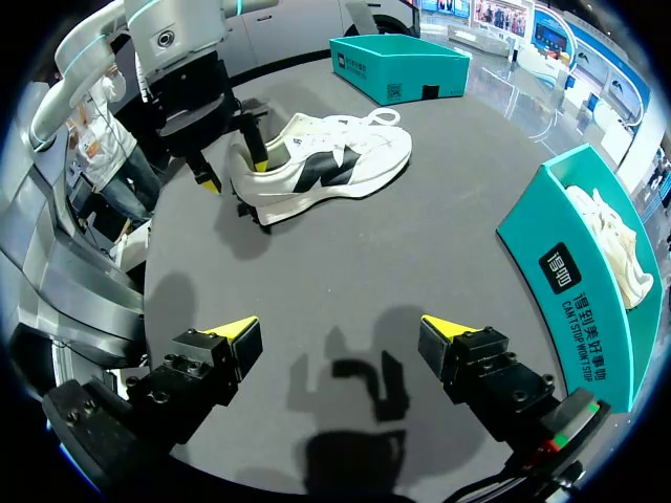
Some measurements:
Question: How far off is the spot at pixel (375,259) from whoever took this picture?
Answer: I'd say 28.6 cm.

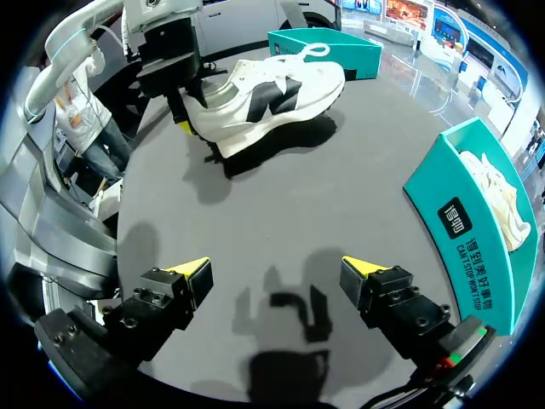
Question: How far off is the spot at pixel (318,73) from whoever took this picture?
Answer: I'd say 25.2 cm.

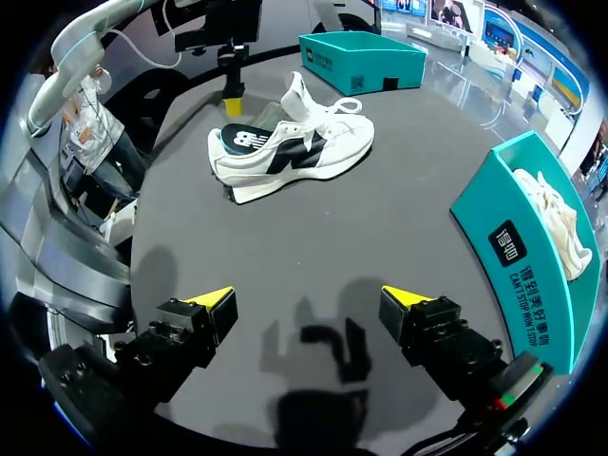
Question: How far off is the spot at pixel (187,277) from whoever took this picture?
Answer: I'd say 27.6 cm.

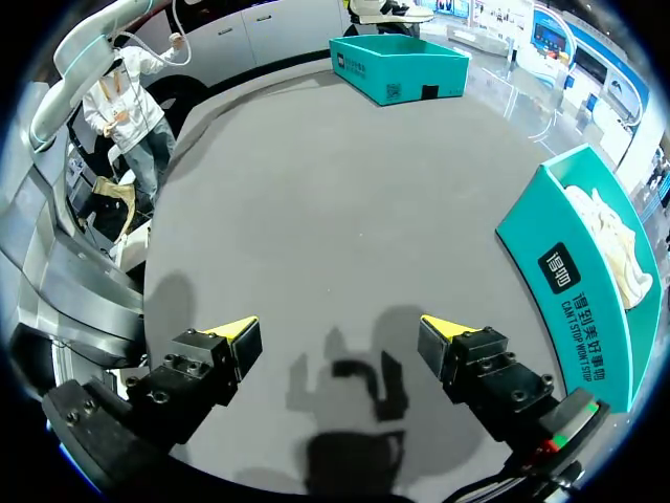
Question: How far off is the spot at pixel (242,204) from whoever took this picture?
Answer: I'd say 36.3 cm.

